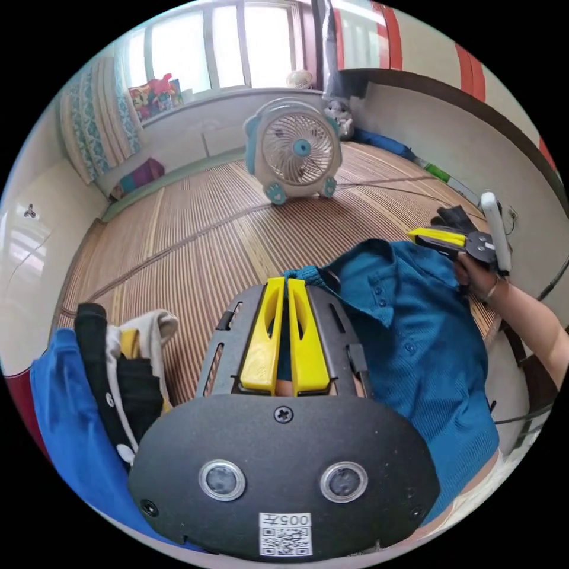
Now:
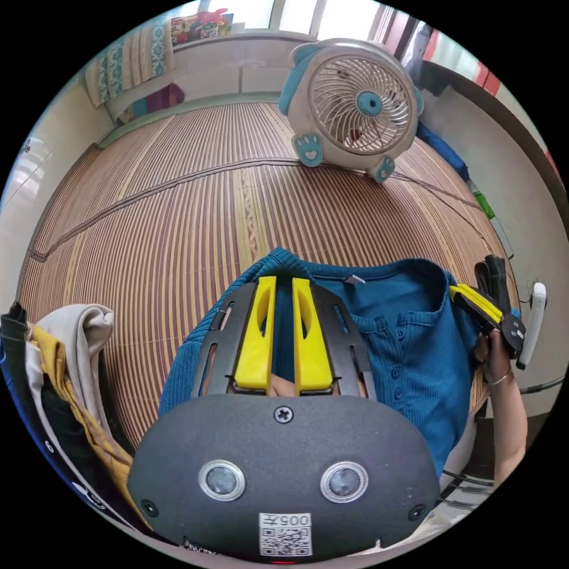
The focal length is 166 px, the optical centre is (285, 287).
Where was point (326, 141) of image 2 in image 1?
[284, 185]
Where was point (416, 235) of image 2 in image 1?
[369, 222]
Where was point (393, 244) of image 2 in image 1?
[352, 235]
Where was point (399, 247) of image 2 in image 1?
[357, 236]
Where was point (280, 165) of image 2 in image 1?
[260, 209]
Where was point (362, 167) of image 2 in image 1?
[315, 191]
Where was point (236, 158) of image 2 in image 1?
[230, 211]
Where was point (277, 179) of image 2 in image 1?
[262, 219]
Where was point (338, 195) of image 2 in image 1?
[305, 218]
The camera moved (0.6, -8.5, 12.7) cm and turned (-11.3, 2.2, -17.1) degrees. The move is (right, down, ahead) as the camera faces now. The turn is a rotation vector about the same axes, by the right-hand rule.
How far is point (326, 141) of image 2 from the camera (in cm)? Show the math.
Match in image 1: (284, 185)
Lens distortion: too large to triangulate
Depth ≈ 26.2 cm
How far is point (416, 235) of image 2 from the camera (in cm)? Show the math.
Match in image 1: (369, 222)
Lens distortion: too large to triangulate
Depth ≈ 28.9 cm
